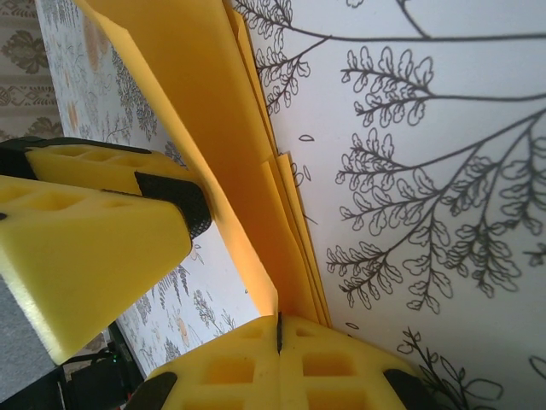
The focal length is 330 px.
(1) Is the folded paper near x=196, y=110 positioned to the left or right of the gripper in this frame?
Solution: left
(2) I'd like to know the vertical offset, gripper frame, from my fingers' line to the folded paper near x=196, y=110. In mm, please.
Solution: up 58
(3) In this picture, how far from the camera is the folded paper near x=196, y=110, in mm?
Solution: 85
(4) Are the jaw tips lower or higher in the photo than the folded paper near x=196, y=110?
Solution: lower
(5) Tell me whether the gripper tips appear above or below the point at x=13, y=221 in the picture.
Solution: below
